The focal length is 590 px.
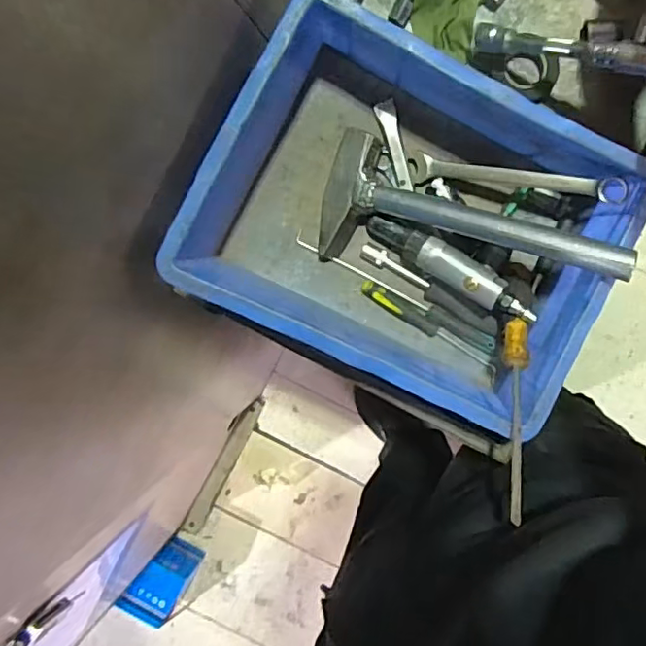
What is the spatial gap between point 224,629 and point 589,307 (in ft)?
4.347

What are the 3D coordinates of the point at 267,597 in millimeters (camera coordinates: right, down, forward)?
(-106, 615, 1478)

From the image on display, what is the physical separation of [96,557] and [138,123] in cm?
71.0

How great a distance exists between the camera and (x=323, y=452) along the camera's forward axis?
141.5 centimetres

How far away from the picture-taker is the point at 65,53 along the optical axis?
30.5cm

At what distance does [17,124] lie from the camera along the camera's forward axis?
0.999 ft

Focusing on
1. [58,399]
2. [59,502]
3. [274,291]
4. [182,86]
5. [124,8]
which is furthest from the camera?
[59,502]

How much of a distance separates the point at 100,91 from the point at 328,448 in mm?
1150

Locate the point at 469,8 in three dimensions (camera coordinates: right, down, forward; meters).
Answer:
(0.147, -0.315, 0.537)

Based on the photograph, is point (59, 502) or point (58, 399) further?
point (59, 502)

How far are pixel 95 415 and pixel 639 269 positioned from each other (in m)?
1.110

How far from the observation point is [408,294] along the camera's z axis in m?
0.602

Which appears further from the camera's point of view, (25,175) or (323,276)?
(323,276)

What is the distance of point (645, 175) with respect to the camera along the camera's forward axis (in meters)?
0.444

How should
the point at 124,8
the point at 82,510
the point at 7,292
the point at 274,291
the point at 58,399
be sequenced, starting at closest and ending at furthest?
the point at 124,8 → the point at 7,292 → the point at 58,399 → the point at 274,291 → the point at 82,510

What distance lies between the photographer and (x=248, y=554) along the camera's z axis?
1473 millimetres

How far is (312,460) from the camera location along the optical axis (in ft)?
4.668

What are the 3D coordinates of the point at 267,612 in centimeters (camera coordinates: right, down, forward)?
(-10.6, 64.9, 148.4)

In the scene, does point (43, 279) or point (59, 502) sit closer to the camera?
point (43, 279)

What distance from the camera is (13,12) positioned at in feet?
0.873

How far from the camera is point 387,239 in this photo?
0.561m

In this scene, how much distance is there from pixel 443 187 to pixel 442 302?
0.379 feet

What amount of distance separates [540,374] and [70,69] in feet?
1.314
